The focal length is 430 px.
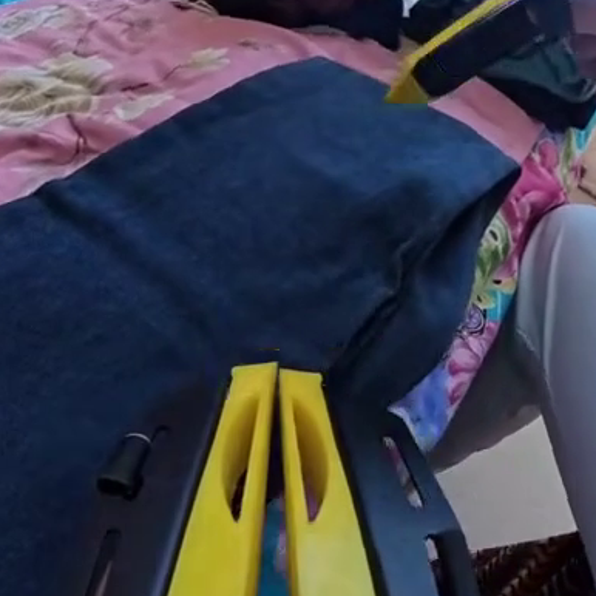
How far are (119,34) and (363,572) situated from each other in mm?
663

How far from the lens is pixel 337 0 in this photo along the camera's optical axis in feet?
1.746

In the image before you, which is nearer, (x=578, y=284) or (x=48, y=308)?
(x=48, y=308)

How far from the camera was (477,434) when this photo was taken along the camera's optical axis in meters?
0.559

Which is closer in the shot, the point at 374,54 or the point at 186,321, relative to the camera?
the point at 186,321

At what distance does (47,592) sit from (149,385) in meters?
0.120

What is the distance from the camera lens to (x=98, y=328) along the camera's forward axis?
0.235m

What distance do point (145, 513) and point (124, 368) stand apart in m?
0.167

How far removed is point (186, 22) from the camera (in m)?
0.550

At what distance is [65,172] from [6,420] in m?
0.231

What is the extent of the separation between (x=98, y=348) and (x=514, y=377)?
0.445 meters

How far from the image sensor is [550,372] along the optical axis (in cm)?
36.5

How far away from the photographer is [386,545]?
6.8 cm

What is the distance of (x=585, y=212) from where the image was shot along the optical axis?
1.381ft

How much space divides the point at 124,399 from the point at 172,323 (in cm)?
5.1

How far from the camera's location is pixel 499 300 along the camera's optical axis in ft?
1.348

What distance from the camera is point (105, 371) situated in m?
0.221

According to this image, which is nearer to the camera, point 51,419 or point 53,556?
point 53,556

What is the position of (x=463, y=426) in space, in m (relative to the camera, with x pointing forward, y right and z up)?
(0.551, 0.229, -0.171)

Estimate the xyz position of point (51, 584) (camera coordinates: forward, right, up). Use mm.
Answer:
(157, -119, -133)

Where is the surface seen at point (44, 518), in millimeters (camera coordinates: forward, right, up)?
(173, -126, -104)

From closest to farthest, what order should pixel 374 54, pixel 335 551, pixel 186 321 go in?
1. pixel 335 551
2. pixel 186 321
3. pixel 374 54

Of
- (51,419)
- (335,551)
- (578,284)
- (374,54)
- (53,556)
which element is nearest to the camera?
(335,551)
